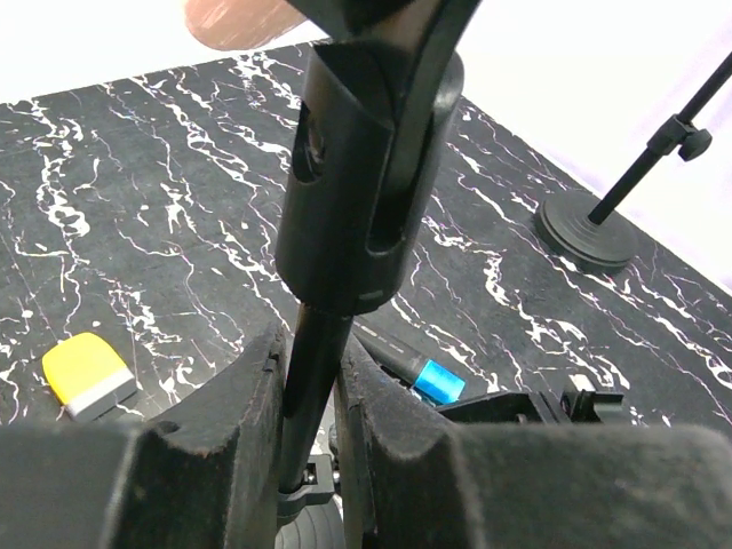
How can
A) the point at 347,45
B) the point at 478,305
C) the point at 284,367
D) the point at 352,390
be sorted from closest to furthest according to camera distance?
the point at 347,45
the point at 352,390
the point at 284,367
the point at 478,305

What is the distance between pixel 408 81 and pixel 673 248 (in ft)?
2.109

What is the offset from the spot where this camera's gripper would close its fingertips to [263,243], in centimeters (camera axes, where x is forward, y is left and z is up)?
(29.1, 7.5, 4.7)

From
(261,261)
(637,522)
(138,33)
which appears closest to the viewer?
(637,522)

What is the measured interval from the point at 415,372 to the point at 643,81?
459 millimetres

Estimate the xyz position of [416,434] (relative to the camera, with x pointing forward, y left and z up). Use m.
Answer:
(0.074, -0.007, -0.024)

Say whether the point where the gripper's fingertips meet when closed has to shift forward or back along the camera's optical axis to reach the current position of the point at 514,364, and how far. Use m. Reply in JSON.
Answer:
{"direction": "forward", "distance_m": 0.284}

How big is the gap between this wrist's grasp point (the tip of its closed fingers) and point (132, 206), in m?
0.343

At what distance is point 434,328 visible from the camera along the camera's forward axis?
17.01 inches

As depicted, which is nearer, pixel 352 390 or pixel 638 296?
pixel 352 390

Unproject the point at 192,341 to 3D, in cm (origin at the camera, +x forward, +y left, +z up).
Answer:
(35.9, 13.0, -5.0)

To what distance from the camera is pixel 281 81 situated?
0.611m

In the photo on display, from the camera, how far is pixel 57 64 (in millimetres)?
489

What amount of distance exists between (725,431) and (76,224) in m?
0.582

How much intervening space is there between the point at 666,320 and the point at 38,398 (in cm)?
55.9

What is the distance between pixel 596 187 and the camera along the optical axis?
657mm

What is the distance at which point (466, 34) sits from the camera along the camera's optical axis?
723mm

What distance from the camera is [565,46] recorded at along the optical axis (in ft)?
2.094

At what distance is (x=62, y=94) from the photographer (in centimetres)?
49.0

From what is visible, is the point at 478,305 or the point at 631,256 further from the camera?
the point at 631,256

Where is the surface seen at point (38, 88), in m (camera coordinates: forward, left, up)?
(0.483, 0.342, 0.195)

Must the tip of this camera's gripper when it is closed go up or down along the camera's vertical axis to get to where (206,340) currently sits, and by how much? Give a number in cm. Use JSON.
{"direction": "down", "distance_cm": 3.0}

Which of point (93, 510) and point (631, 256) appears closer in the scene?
point (93, 510)

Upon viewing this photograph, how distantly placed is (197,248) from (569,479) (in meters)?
0.415

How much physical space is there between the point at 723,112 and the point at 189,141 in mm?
565

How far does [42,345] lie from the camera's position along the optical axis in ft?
1.059

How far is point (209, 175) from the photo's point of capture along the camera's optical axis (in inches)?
18.67
